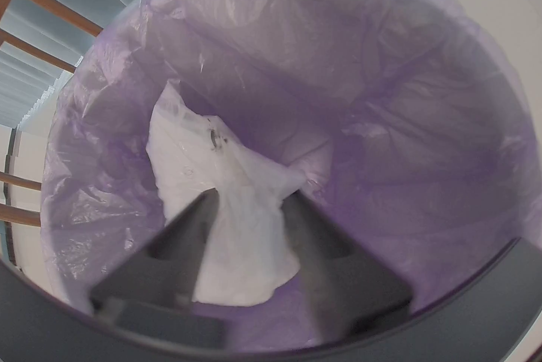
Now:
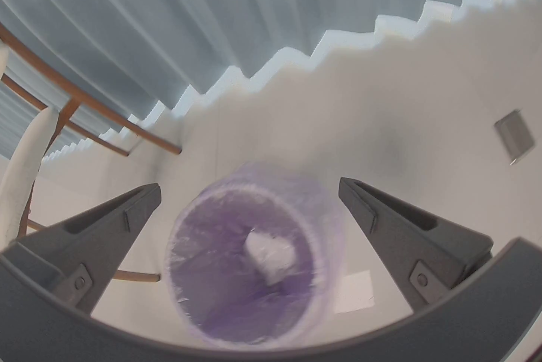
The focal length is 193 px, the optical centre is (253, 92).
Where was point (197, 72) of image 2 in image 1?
out of view
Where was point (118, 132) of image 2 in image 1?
[89, 58]
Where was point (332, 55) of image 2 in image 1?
out of view
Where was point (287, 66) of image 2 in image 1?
out of view
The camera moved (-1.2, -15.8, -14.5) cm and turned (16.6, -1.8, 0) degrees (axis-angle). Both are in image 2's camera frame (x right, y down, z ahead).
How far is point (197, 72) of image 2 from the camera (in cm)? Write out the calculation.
In image 1: out of view, so can't triangulate
Estimated depth ≈ 67.8 cm
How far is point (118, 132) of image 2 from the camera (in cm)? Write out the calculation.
In image 1: (89, 58)
Lens distortion: too large to triangulate
Estimated depth ≈ 91.5 cm
